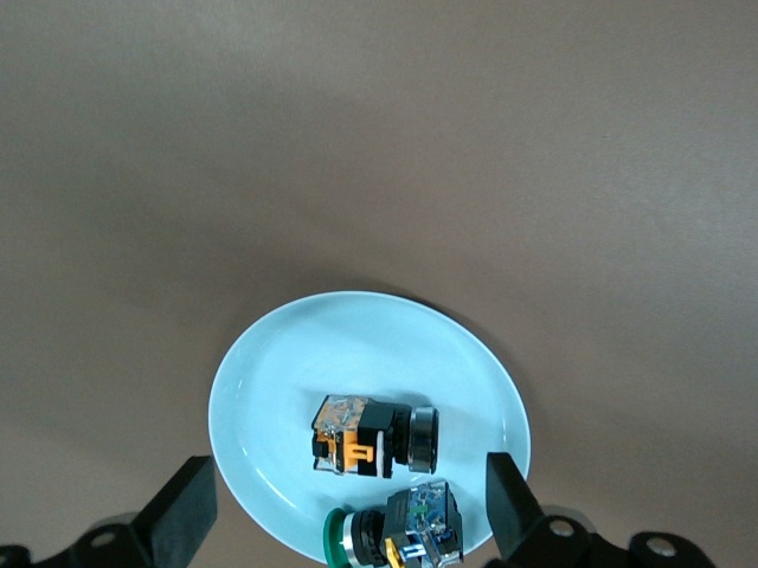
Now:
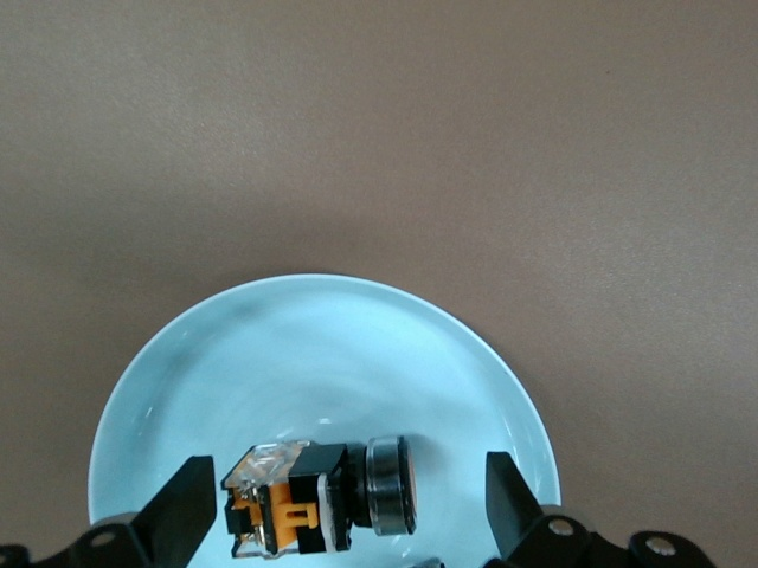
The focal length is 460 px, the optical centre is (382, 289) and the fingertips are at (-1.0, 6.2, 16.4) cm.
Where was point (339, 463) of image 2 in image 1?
[391, 423]
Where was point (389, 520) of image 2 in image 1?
[419, 463]
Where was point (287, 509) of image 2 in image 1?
[353, 447]
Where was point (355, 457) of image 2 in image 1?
[402, 419]
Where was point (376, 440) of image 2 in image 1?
[417, 408]
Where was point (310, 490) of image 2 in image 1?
[371, 439]
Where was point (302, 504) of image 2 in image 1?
[364, 446]
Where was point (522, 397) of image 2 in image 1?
[513, 391]
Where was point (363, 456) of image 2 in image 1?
[407, 419]
